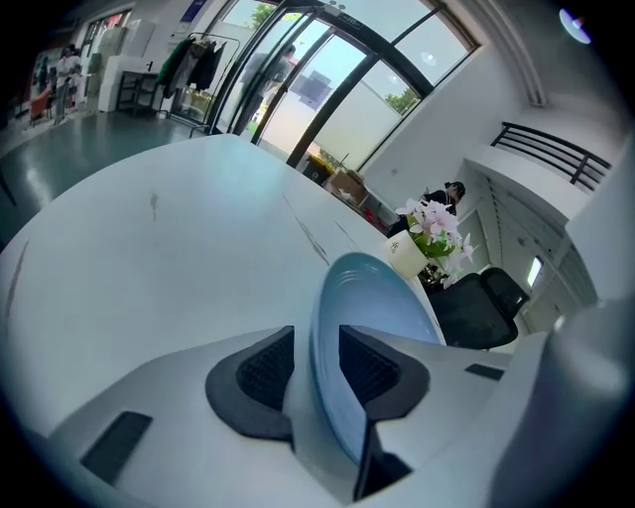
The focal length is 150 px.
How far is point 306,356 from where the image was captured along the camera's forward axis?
114 millimetres

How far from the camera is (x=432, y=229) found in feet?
0.898

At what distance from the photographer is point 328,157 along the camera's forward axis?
2183 millimetres

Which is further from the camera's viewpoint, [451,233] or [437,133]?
[437,133]

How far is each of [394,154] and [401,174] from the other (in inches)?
12.99

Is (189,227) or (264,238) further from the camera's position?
(264,238)

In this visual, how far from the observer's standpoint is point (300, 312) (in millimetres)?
129

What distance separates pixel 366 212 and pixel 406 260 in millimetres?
1764

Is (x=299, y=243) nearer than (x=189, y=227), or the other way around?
(x=189, y=227)

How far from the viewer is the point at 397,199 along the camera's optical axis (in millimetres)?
2275

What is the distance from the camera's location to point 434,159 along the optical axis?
1779 millimetres

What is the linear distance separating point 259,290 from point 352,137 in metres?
2.674

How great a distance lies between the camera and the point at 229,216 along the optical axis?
5.77 inches

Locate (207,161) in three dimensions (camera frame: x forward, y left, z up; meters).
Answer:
(0.179, 0.170, 0.142)

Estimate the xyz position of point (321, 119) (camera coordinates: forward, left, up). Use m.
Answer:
(1.779, -0.059, 1.975)

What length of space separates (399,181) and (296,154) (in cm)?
169.8

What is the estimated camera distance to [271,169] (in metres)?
0.287

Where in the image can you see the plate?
[367,309]
